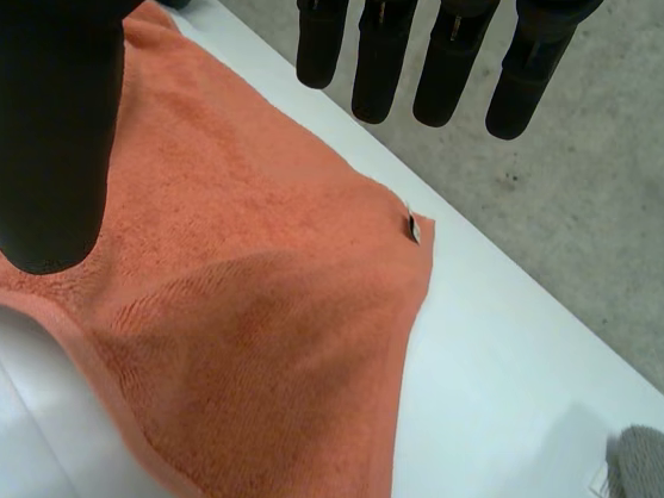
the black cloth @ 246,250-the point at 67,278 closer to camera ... can't see any black cloth
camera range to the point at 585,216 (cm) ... 55
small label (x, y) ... 414,228
